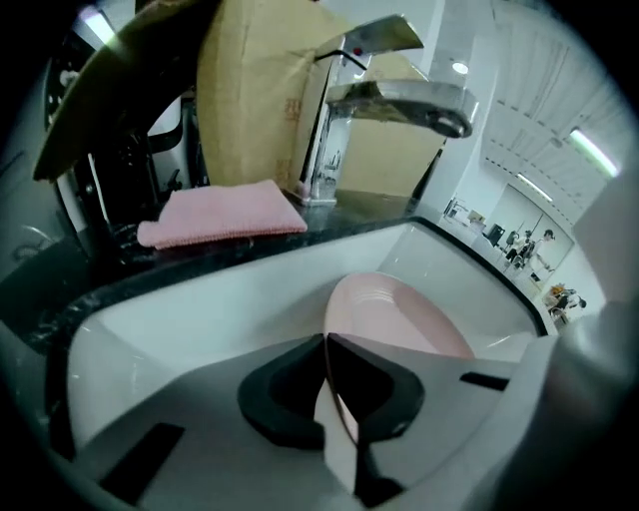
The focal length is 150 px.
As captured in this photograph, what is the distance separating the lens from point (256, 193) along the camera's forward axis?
0.129 metres

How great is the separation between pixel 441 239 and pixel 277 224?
0.298 m

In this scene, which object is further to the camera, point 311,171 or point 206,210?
point 311,171

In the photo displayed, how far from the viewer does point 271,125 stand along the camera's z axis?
0.422 ft

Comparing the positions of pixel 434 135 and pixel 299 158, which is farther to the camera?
pixel 434 135

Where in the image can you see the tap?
(399, 101)

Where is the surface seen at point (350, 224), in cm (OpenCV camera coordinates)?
(2.9, -3.4, 14.5)

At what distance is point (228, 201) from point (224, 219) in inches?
1.23

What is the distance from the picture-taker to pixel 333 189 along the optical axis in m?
0.162

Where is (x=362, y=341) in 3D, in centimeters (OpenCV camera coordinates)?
(2.8, 5.7, 9.2)

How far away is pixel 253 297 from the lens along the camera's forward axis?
110 mm

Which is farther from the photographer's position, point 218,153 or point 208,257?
point 218,153

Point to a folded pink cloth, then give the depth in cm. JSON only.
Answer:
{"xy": [225, 216], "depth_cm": 9.1}

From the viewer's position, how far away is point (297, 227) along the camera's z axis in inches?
4.09

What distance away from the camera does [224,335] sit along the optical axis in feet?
0.361

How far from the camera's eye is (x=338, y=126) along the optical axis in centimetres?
11.6

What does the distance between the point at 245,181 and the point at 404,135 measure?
0.297 metres

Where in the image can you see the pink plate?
(399, 314)

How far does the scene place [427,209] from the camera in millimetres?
376

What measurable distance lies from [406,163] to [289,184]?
29.8 cm
